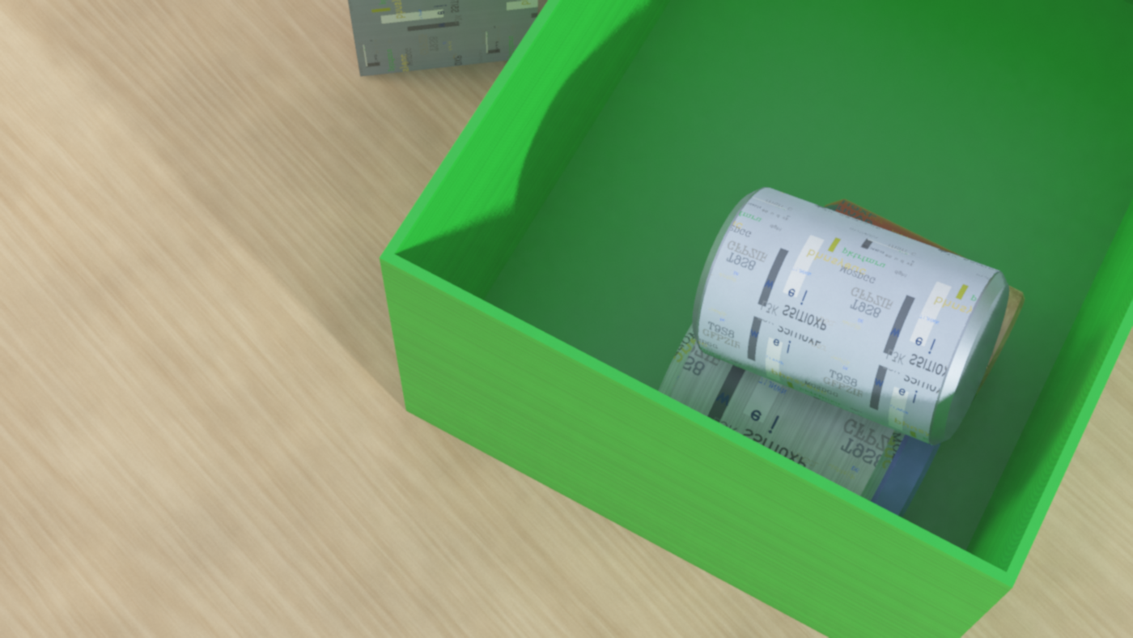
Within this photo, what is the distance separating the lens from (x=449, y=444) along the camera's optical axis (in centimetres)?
81.2

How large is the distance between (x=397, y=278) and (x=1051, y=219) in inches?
14.17

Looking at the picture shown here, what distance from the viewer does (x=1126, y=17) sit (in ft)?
2.980

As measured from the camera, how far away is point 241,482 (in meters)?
0.803

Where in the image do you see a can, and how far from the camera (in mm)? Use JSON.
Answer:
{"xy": [850, 313], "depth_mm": 679}

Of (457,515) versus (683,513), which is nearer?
(683,513)

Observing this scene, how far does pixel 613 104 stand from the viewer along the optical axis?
0.881 m

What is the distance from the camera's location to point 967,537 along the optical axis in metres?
0.798

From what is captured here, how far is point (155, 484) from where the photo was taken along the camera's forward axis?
801 mm

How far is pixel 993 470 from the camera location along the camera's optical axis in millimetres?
811

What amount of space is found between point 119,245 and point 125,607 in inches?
7.02

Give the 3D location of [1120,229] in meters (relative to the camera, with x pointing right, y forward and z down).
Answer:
(0.267, 0.847, -0.043)

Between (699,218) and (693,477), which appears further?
(699,218)

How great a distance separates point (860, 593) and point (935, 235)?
0.221 meters

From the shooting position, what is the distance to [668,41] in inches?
35.27

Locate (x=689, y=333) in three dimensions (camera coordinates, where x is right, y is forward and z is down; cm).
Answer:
(5.4, 76.4, 0.6)

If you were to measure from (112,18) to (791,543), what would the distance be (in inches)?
17.68

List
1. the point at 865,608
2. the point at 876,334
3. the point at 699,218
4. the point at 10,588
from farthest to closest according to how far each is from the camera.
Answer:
the point at 699,218 → the point at 10,588 → the point at 865,608 → the point at 876,334
